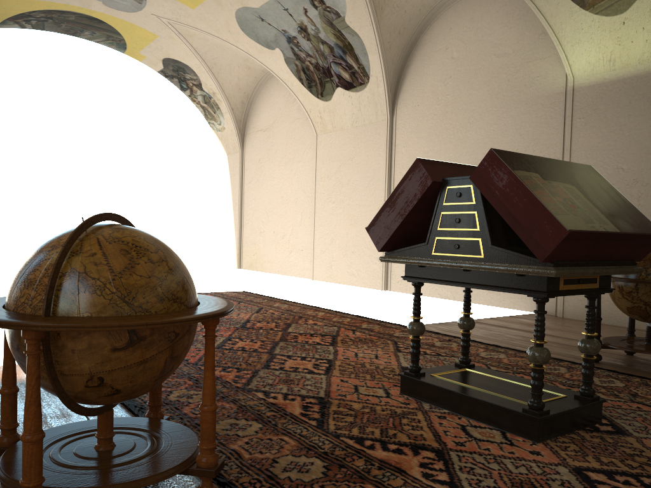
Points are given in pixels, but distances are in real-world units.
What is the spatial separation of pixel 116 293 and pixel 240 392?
244cm

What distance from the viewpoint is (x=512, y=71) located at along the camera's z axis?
36.0ft

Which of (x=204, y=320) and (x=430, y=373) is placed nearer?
(x=204, y=320)

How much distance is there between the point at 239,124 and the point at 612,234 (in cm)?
1746

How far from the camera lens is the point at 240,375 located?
525 cm

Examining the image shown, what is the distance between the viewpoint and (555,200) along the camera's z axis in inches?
141

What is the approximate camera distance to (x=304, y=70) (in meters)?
15.1

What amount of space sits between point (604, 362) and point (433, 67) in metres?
8.31

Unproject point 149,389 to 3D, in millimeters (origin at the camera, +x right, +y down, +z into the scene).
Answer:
(-865, 660, 2764)

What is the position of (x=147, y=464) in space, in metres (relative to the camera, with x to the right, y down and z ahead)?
(-0.85, 1.00, 2.70)

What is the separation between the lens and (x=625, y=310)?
6207 mm

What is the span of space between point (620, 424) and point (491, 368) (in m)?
1.72

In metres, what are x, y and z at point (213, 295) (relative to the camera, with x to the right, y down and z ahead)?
(-2.32, 0.83, 11.66)

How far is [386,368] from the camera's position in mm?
5666

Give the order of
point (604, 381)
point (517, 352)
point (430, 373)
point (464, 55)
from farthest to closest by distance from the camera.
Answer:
point (464, 55) → point (517, 352) → point (604, 381) → point (430, 373)

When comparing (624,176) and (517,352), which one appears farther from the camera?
(624,176)

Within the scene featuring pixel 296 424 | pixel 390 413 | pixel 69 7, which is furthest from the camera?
pixel 69 7

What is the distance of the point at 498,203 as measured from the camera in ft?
12.2

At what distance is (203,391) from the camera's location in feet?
9.09

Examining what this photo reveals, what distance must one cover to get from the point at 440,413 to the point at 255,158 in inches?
634

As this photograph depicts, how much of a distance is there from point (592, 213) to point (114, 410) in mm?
3666

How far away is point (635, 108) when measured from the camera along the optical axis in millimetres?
8978

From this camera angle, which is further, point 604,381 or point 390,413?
point 604,381
